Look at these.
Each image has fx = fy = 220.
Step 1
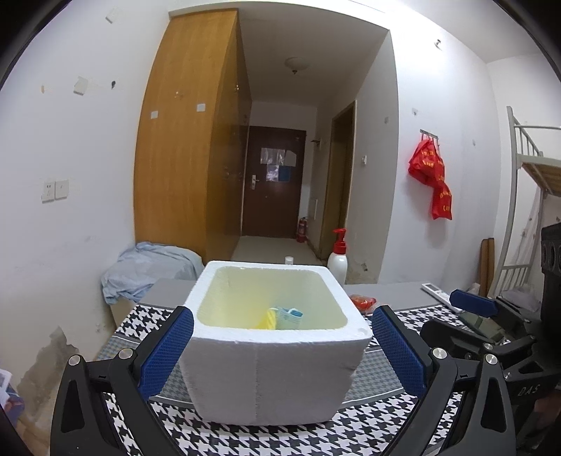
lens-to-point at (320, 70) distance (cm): 201.5
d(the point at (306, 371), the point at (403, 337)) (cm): 12.4
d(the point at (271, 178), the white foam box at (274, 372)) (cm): 383.8
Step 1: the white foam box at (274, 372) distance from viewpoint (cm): 16.6
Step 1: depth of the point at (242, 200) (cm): 383.5
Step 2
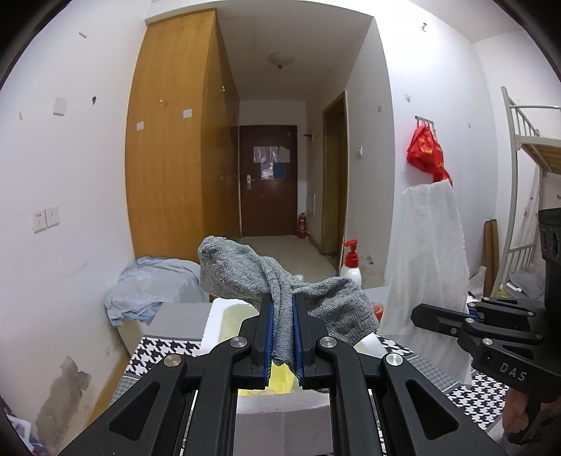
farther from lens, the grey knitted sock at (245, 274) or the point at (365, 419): grey knitted sock at (245, 274)
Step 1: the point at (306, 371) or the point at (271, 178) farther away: point at (271, 178)
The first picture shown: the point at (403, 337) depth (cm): 7.5
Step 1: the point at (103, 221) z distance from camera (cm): 95.0
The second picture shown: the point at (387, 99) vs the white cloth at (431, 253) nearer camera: white cloth at (431, 253)
